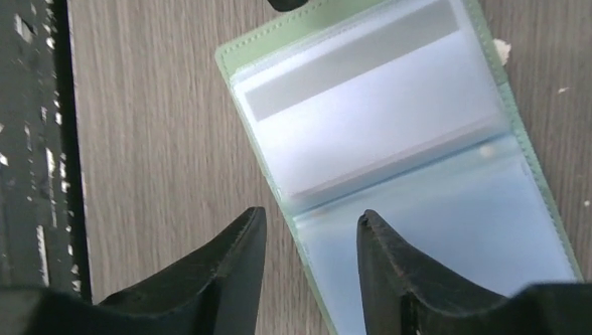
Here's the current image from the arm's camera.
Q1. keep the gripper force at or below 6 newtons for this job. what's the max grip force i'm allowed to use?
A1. 6 newtons

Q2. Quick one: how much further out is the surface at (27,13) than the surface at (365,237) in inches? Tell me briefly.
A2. Close to 3.7 in.

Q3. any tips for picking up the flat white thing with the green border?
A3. grip it gently by an edge

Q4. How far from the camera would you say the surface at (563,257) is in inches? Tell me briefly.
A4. Its depth is about 6.4 in.

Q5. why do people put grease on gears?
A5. it cuts down friction and wear so the gears run smoothly and last longer.

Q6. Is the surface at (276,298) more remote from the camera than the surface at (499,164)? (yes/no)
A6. yes

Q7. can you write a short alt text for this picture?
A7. two black gripper fingers reach toward a flat white item with a pale green edge on a wood-look surface.

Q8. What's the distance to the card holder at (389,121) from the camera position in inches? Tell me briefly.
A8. The camera is 6.5 in from the card holder at (389,121).

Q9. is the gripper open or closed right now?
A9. open

